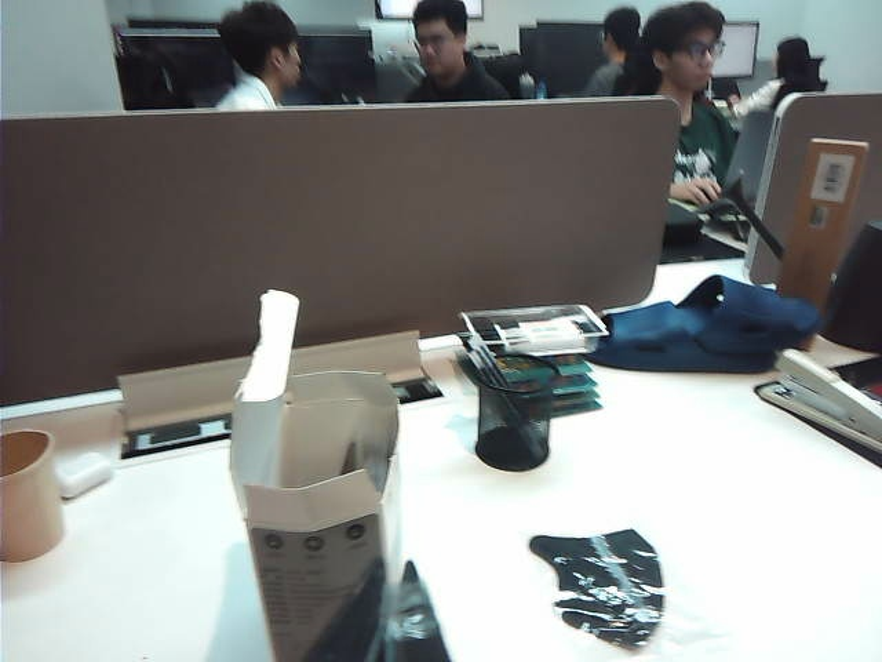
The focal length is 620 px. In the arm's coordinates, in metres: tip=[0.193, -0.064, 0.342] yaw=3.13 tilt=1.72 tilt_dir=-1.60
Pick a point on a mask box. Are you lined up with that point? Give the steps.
Mask box: at (316, 512)
Going straight down, the gripper lands: below the picture
Gap right in the picture ~ -0.072 m
Gap up in the picture ~ 0.210 m
Picture right, in the arm's axes = (cos(yaw), sin(yaw)) = (cos(3.13), sin(3.13)) = (-1.000, 0.012)
Picture up, in the arm's axes = (-sin(yaw), cos(yaw)) = (-0.012, -1.000)
Move = gap right * picture right + gap up * picture up = -0.072 * (-1.000, 0.012) + 0.210 * (-0.012, -1.000) = (0.069, -0.211) m
New position = tip + move = (0.193, -0.064) + (0.069, -0.211) = (0.262, -0.275) m
Distance to move = sqrt(0.069**2 + (-0.211)**2) = 0.222 m
Lined up (within 0.02 m)? 0.222 >= 0.02, so no
